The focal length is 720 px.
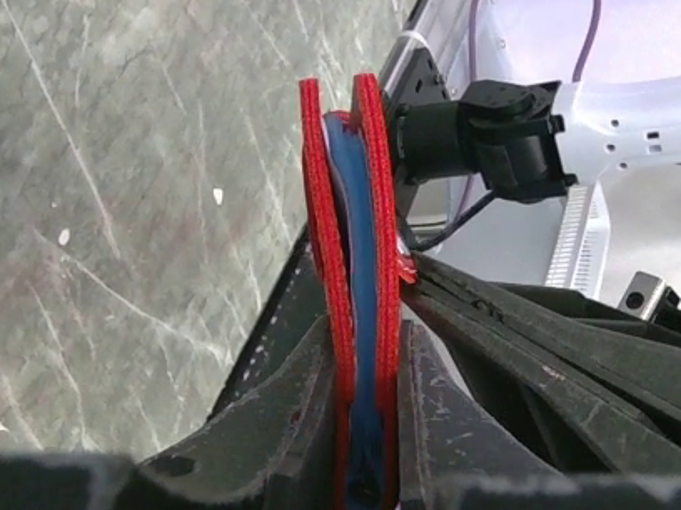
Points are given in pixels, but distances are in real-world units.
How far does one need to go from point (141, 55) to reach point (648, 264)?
115.9cm

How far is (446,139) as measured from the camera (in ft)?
1.839

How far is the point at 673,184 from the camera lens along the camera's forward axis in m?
1.135

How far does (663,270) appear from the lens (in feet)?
4.314

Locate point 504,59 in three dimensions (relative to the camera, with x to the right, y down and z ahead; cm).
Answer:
(19.8, -23.4, 84.5)

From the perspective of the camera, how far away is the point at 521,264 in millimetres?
862

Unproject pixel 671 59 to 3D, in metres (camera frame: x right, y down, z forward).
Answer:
(0.370, -0.219, 0.769)

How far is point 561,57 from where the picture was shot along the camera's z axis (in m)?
0.828

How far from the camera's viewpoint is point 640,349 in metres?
0.161

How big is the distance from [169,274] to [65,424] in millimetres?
95

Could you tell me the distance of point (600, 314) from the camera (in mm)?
215

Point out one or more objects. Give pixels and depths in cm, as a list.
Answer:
- card holder (344,230): 12.0 cm

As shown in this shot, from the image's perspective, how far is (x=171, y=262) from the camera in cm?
40.5

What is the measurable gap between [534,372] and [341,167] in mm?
71

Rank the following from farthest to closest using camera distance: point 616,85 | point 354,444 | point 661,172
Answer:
point 661,172 > point 616,85 > point 354,444

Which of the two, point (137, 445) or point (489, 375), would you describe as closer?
point (489, 375)

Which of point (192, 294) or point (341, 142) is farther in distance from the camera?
point (192, 294)

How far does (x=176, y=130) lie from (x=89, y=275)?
0.323ft
